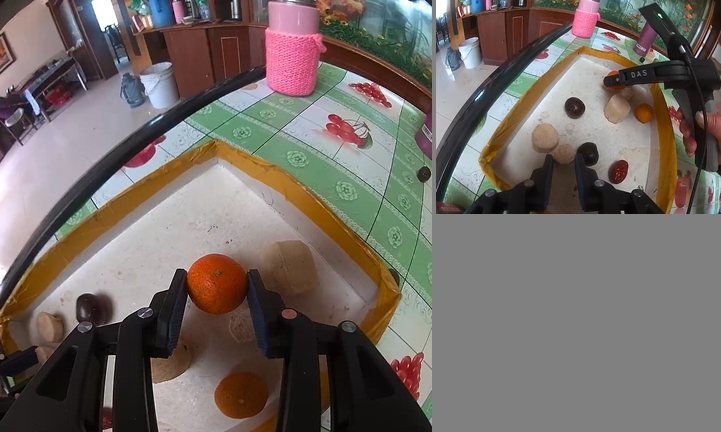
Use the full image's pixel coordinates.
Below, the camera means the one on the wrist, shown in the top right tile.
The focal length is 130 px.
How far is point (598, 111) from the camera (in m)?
0.189
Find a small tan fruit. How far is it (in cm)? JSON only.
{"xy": [564, 154], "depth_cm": 12.4}
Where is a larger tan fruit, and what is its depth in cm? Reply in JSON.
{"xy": [545, 138], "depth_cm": 13.3}
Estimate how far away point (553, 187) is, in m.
0.120
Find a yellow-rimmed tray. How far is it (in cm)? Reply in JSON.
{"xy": [498, 133], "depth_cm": 10.5}
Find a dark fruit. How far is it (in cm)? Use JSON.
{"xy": [588, 152], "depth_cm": 13.1}
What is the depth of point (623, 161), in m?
0.136
